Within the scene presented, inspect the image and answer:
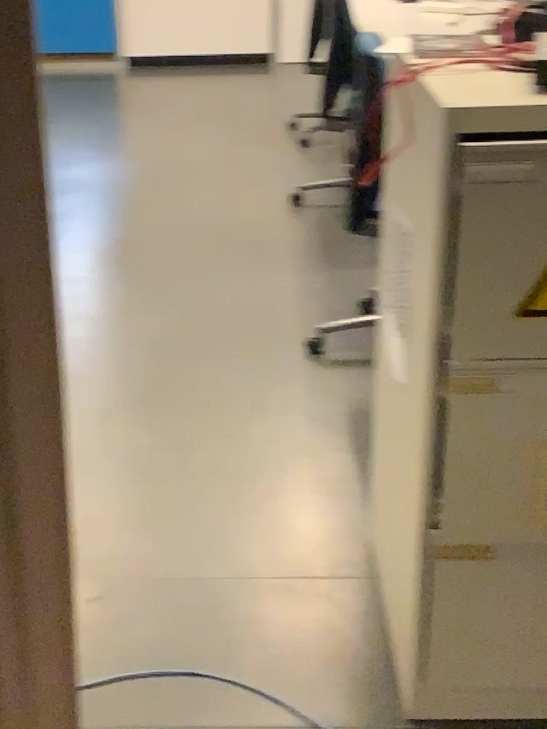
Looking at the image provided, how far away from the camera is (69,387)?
3356mm

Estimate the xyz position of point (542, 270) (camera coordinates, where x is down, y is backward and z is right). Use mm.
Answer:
(-139, -1699, 393)

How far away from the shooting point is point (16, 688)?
1.79 m

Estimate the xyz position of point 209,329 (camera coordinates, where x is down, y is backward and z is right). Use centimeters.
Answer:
(-12, -378, -21)

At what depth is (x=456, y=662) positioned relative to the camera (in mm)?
2055

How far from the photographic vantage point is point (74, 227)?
15.7ft

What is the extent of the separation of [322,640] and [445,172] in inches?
41.5

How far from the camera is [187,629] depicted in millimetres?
2333

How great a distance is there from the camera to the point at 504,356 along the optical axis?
1753 mm

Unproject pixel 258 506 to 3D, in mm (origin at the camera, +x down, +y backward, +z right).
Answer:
(343, -2763, -39)

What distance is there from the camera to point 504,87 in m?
1.71

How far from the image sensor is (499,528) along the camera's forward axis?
74.5 inches

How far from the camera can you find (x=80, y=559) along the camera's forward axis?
2.55 meters
